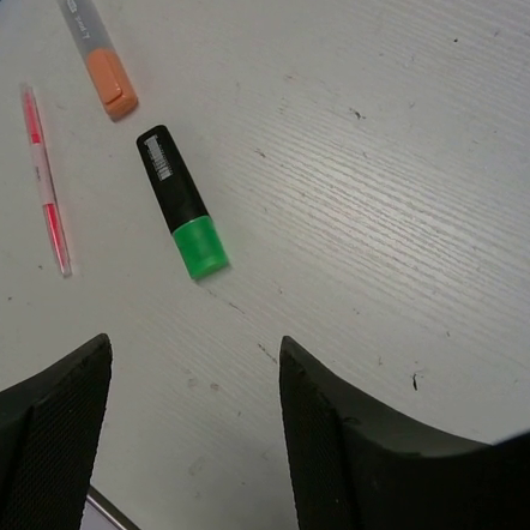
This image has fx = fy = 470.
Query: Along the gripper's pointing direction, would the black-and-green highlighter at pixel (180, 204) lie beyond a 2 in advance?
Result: yes
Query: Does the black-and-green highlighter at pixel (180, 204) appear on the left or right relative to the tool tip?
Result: Left, as far as I can tell.
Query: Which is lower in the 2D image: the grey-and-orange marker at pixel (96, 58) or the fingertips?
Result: In the 2D image, the fingertips appear lower than the grey-and-orange marker at pixel (96, 58).
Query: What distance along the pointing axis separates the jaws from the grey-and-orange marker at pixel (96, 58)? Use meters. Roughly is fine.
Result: Roughly 0.25 m.
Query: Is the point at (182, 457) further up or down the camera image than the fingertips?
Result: In the camera image, the point at (182, 457) appears further down.
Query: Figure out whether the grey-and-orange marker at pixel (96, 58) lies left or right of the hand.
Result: That's left.
